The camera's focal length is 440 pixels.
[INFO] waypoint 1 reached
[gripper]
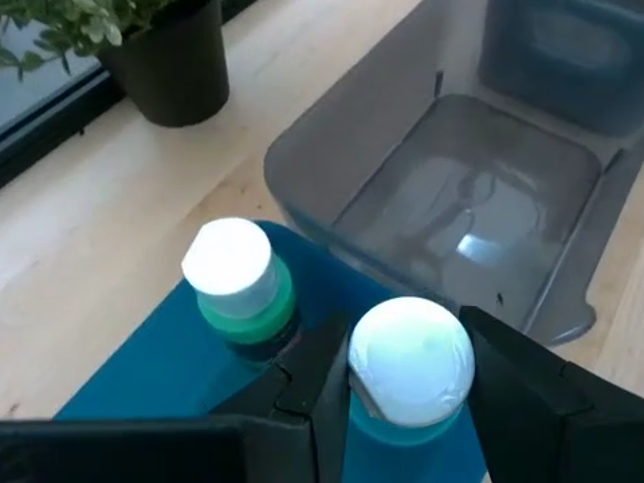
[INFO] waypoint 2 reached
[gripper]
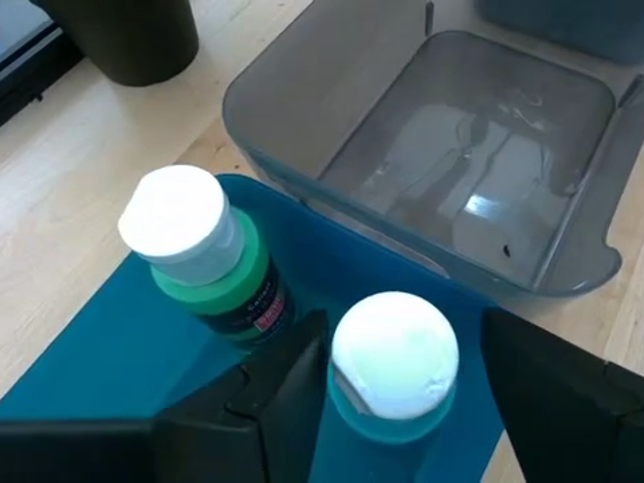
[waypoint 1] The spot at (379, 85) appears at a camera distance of 22.7 centimetres.
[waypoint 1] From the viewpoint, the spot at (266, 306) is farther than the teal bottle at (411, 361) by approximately 5.8 centimetres.
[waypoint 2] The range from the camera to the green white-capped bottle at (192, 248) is 10.8 centimetres.
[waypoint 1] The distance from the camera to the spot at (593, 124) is 25.9 centimetres.
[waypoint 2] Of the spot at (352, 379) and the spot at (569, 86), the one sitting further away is the spot at (569, 86).
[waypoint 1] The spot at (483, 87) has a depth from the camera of 29.4 centimetres.
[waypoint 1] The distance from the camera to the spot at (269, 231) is 17.6 centimetres.
